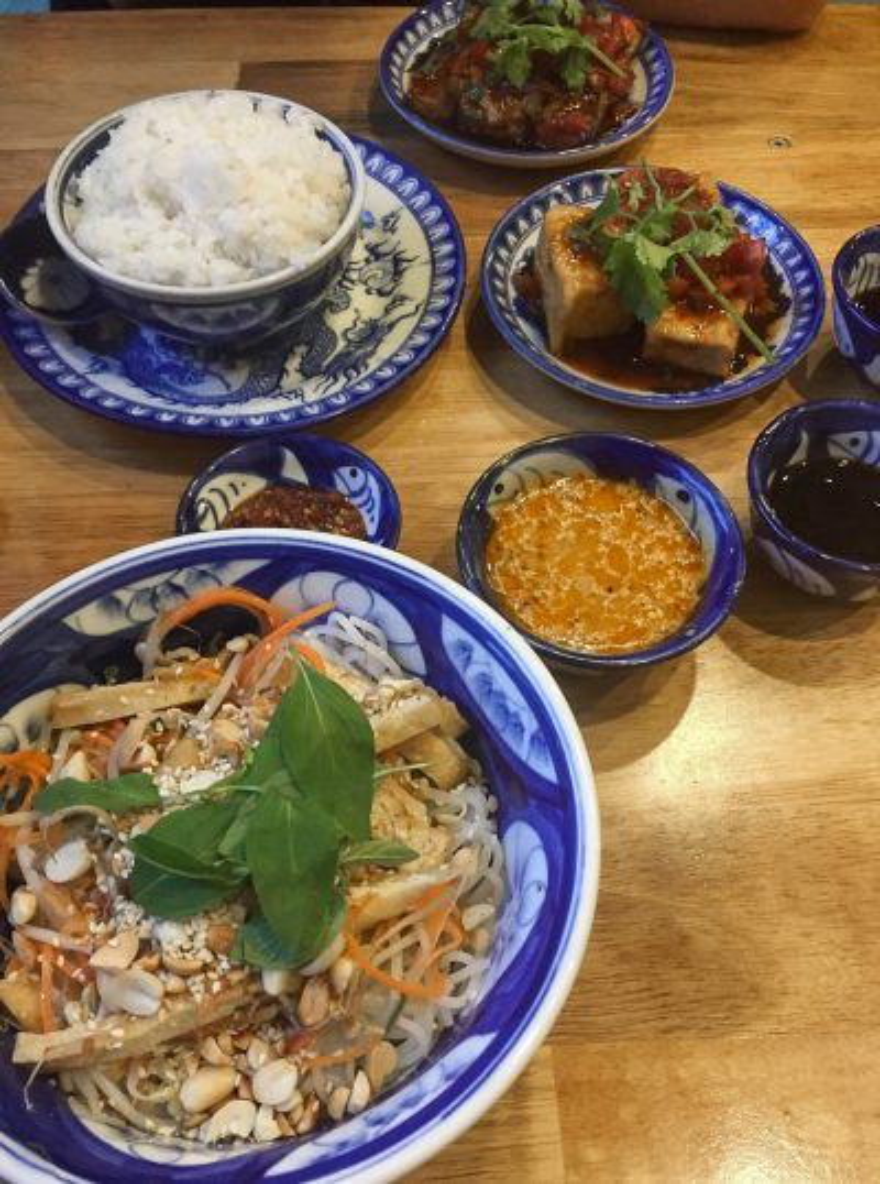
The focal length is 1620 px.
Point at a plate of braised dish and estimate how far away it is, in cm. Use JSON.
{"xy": [654, 287], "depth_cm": 67.7}
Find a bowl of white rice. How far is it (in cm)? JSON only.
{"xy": [210, 212], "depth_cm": 65.9}
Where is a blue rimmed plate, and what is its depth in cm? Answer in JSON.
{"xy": [590, 192], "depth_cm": 74.5}
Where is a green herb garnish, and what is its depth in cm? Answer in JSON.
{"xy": [265, 826], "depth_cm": 45.5}
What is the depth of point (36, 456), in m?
0.660
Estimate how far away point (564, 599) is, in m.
0.610
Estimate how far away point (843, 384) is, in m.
0.698
